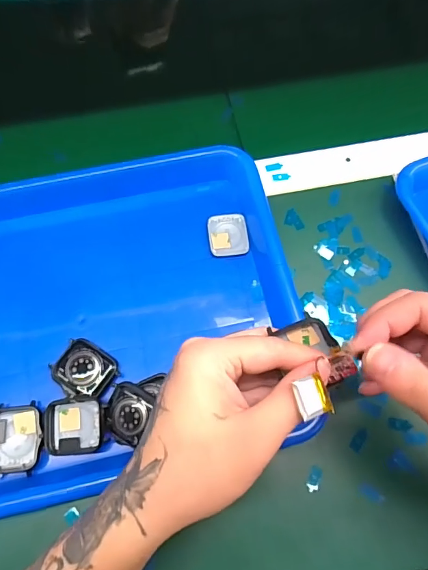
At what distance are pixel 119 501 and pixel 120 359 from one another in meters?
0.126

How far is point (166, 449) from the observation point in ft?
0.626

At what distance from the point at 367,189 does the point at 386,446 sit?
0.724 ft

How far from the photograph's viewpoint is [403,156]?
14.86 inches

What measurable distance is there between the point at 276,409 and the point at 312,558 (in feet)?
0.495

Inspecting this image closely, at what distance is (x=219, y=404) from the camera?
0.639 ft

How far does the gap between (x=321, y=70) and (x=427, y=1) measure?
31.1cm

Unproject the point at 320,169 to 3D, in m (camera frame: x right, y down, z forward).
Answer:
(0.100, -0.109, 0.376)

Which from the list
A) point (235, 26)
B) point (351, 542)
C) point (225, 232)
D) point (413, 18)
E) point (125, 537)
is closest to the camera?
point (125, 537)

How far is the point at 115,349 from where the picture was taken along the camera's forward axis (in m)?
0.311

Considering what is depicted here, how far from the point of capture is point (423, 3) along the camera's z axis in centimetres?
101.3

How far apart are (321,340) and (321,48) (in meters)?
1.226

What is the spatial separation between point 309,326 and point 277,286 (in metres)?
0.080

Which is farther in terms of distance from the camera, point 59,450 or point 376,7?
point 376,7

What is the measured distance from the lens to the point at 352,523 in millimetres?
278

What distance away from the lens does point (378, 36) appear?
3.658 feet

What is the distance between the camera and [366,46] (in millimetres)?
1137

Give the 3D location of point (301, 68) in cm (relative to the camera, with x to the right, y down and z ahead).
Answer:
(27.7, -68.2, 126.3)

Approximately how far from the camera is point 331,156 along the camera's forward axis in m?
0.381

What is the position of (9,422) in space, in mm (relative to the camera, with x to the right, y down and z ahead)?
(-147, 99, 289)

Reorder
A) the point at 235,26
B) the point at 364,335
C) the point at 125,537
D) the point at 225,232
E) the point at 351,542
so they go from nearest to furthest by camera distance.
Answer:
1. the point at 125,537
2. the point at 364,335
3. the point at 351,542
4. the point at 225,232
5. the point at 235,26

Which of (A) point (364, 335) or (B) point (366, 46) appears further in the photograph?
(B) point (366, 46)

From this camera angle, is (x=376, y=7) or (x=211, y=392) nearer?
(x=211, y=392)
